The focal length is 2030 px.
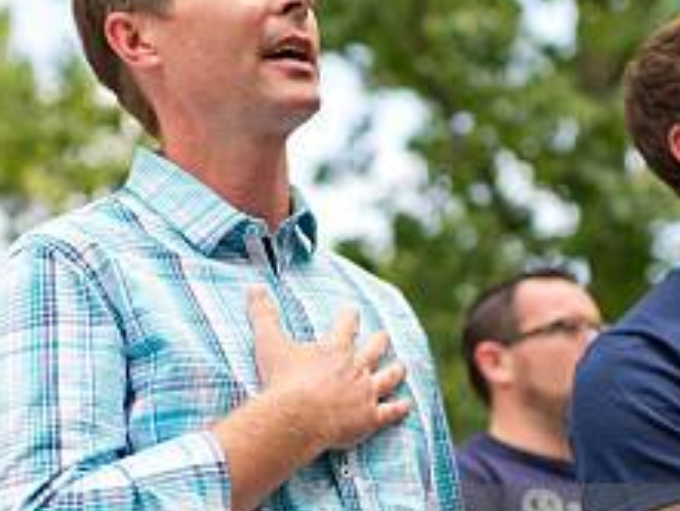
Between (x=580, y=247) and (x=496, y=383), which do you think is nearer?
(x=496, y=383)

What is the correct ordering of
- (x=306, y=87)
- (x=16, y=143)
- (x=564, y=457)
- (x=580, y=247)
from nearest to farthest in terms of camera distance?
(x=306, y=87) → (x=564, y=457) → (x=580, y=247) → (x=16, y=143)

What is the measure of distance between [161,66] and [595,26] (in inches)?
432

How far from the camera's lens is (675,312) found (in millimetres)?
3214

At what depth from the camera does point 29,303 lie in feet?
8.45

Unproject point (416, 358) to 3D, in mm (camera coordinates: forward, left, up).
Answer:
(3082, -116, -156)

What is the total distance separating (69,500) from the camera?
2.35m

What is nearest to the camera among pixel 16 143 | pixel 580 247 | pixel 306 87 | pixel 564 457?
pixel 306 87

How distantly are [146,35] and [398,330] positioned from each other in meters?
0.59

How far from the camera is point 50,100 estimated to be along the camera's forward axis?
1812 cm

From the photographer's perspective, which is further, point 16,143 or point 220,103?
point 16,143

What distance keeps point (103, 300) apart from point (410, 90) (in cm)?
1154

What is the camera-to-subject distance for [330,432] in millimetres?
2510

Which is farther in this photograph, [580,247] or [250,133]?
[580,247]

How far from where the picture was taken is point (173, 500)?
2353mm

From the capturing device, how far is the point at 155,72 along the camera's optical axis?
2.91 m

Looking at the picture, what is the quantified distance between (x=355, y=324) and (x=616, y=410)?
56cm

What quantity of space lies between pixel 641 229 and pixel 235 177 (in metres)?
9.95

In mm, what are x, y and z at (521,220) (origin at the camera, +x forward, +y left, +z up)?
(13515, -1198, 231)

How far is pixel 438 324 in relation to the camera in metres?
13.1

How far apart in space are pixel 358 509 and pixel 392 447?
6.5 inches

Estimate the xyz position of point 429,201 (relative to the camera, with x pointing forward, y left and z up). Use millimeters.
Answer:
(13945, -608, 365)

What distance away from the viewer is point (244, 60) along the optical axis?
9.21 ft
